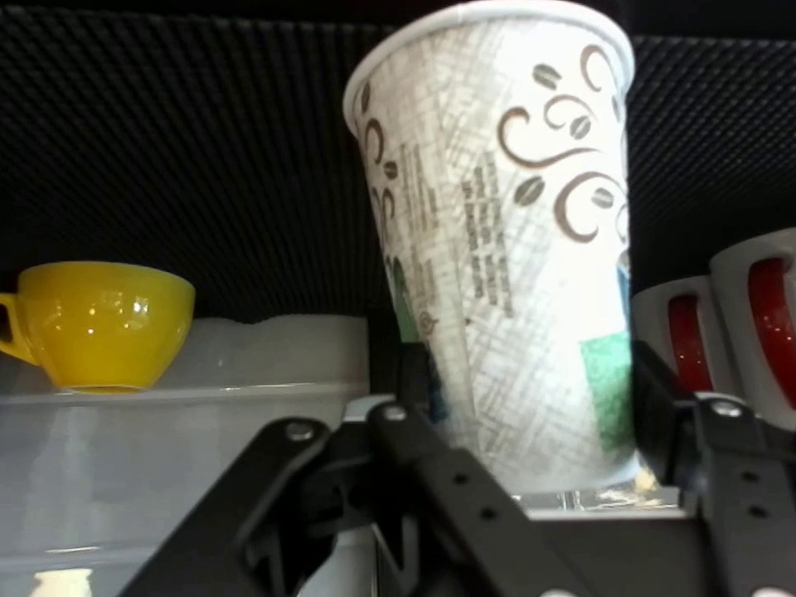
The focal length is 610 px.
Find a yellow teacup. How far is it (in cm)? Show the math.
Location: (108, 323)
Endpoints: (70, 389), (81, 261)
Span in the image = sqrt((81 - 70)^2 + (389 - 261)^2) = 128 px
Physical span: about 7.2 cm
Distance from the camera = focal length * physical span / span in the image = 610 * 7.2 / 128 = 34.3 cm
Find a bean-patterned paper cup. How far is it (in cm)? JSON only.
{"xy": [501, 224], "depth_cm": 13.3}
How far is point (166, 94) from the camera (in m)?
0.185
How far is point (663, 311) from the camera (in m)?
0.373
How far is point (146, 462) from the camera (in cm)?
40.7
